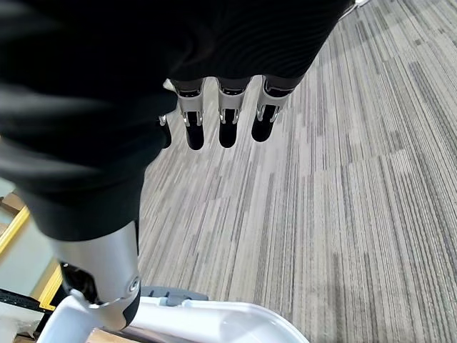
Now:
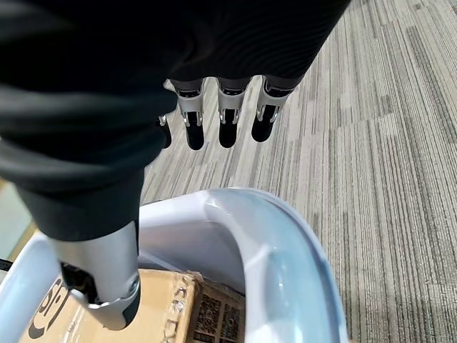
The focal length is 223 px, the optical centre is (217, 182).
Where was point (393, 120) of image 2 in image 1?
[405, 156]
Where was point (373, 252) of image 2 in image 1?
[399, 298]
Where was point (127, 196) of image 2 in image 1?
on the gripper
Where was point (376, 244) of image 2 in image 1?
[401, 288]
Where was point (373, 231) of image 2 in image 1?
[397, 274]
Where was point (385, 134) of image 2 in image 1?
[399, 171]
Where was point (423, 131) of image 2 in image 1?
[438, 167]
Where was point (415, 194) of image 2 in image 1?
[437, 235]
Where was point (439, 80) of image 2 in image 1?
[448, 115]
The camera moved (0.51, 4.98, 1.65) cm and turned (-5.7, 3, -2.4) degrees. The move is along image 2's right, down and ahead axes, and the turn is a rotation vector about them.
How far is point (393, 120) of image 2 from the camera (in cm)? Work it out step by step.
Match in image 1: (405, 156)
Lens distortion: small
Corrected for the turn = (405, 156) rotated by (5.7, -3, 2.4) degrees = (390, 142)
Disparity in y = 142 - 120 = 22 px
Pixels from centre = 142 - 182 = -40 px
Depth = (focal length * move down - pixels from centre * move ahead) / disparity = (223 * 4.98 - (-40) * 1.65) / 22 = (1110.54 - (-66)) / 22 = 1176.54 / 22 = 53.5 cm
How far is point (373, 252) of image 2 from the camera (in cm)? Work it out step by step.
Match in image 1: (399, 298)
Lens distortion: small
Corrected for the turn = (399, 298) rotated by (5.7, -3, 2.4) degrees = (369, 274)
Disparity in y = 274 - 252 = 22 px
Pixels from centre = 274 - 182 = 92 px
Depth = (focal length * move down - pixels from centre * move ahead) / disparity = (223 * 4.98 - 92 * 1.65) / 22 = (1110.54 - 151.8) / 22 = 958.74 / 22 = 43.6 cm
